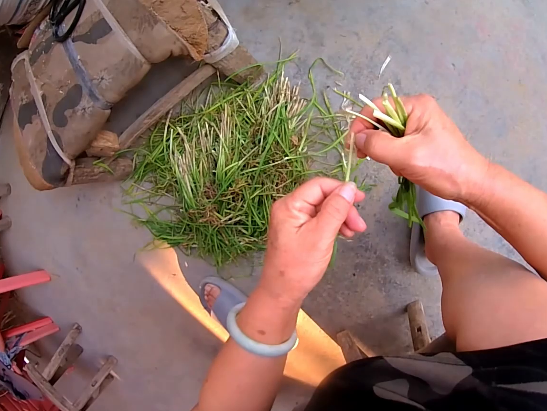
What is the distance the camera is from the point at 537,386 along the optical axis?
3.73 inches

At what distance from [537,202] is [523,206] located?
1.7cm

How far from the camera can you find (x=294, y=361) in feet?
2.303

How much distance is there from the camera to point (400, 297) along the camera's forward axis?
0.591 meters

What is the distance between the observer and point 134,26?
0.286 m

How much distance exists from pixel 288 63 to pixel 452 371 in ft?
1.677

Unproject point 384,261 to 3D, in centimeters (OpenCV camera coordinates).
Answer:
(22.9, 11.7, 57.2)

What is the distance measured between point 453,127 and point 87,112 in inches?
17.59

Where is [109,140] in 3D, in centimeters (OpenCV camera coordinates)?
(-30.1, -11.5, 46.4)

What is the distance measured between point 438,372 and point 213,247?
492 mm

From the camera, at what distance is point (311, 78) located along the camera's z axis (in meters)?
0.485

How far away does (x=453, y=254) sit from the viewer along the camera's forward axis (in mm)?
339

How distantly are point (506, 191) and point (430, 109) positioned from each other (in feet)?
0.305

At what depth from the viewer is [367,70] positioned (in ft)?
1.508

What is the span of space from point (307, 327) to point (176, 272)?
34.8 cm

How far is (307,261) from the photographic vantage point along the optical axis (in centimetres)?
23.9

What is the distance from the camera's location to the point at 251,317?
0.858ft

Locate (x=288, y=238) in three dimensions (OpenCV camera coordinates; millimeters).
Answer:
(12, 27, 244)

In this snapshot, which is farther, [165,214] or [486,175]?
[165,214]
